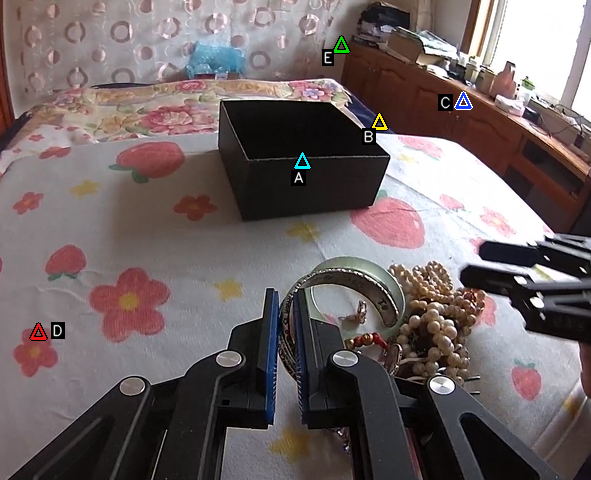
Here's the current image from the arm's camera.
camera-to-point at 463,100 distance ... 1.3 m.
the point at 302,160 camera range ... 0.2 m.
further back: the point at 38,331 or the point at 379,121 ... The point at 379,121.
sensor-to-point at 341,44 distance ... 2.0 m.
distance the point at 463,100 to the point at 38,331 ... 1.7 m.
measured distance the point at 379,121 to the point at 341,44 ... 1.2 m.
